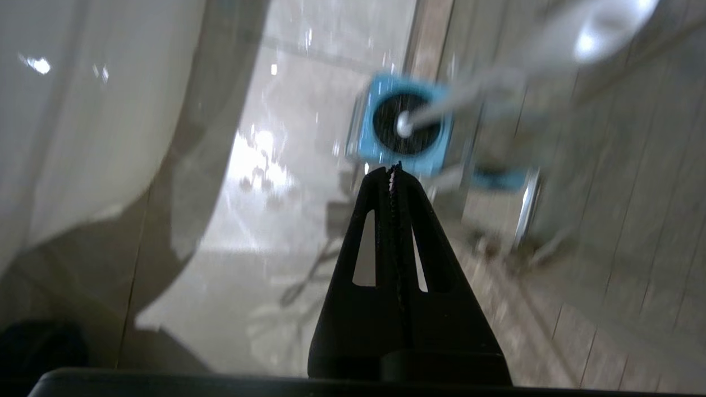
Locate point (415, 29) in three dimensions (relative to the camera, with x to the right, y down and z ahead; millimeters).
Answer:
(98, -267, 568)

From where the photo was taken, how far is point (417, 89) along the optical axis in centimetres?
41.6

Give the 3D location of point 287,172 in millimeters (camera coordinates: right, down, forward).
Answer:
(-99, -40, 546)

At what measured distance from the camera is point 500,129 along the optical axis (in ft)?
1.952

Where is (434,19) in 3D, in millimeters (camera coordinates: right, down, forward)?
(125, -277, 555)

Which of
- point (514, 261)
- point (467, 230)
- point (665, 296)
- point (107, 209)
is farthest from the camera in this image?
point (665, 296)

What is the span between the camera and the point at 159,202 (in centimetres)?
52.0

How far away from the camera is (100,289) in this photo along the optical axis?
0.519 m

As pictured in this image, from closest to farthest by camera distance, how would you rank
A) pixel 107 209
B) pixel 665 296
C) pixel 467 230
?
pixel 467 230, pixel 107 209, pixel 665 296

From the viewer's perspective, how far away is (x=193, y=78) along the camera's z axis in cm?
51.9

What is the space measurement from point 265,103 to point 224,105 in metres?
0.058

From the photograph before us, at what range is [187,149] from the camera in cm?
52.0

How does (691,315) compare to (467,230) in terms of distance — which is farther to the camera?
(691,315)

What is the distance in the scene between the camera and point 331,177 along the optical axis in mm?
557

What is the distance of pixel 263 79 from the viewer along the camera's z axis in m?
0.541

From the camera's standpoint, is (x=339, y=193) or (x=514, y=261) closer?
(x=514, y=261)

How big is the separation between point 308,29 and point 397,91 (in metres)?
0.239

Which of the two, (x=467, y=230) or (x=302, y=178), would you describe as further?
(x=302, y=178)

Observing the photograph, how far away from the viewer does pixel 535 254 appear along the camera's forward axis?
259 millimetres

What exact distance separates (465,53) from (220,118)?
1.298 feet

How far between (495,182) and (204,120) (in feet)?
1.354

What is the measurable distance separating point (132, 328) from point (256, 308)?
18.0 centimetres

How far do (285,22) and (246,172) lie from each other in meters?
0.243
